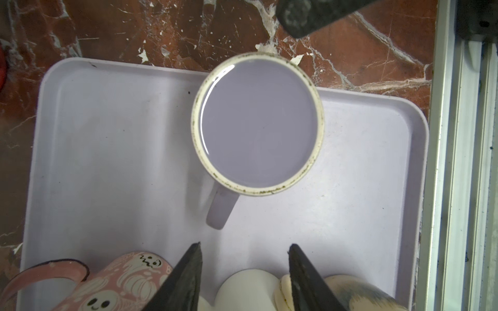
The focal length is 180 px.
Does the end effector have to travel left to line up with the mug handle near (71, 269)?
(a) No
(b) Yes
b
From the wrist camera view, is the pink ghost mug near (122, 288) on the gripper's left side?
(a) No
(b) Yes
b
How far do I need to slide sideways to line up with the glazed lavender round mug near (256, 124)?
6 mm right
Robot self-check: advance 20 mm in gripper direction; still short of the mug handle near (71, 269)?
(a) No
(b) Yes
b
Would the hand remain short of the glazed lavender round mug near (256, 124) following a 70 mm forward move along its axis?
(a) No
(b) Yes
a
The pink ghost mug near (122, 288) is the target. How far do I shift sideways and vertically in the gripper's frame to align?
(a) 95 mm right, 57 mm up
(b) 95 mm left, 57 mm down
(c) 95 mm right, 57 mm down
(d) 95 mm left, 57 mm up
b
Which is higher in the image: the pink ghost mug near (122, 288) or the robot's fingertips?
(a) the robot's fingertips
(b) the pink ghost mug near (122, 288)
a
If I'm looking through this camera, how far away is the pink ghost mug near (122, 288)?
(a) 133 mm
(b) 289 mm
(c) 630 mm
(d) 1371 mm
a
